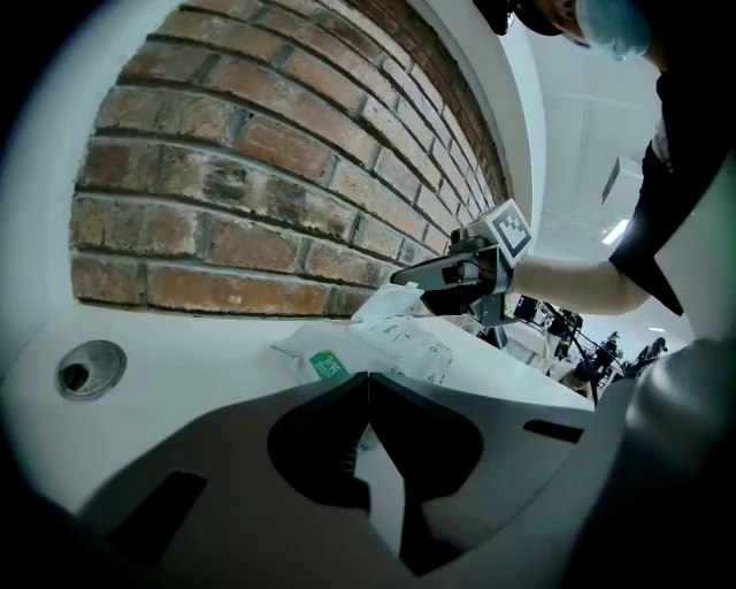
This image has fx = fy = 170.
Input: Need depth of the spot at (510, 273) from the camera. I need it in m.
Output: The spot at (510, 273) sits about 0.172 m away.
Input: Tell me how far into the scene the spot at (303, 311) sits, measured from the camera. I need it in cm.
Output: The camera is 24.8 cm from the spot at (303, 311).
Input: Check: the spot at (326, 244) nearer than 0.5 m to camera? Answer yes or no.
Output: yes
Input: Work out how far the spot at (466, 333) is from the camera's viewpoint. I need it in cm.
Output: It's 50.8 cm away.
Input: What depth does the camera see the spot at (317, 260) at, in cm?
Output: Roughly 23.5 cm from the viewpoint.
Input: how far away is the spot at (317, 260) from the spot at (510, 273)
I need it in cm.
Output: Best guess: 24.7 cm.
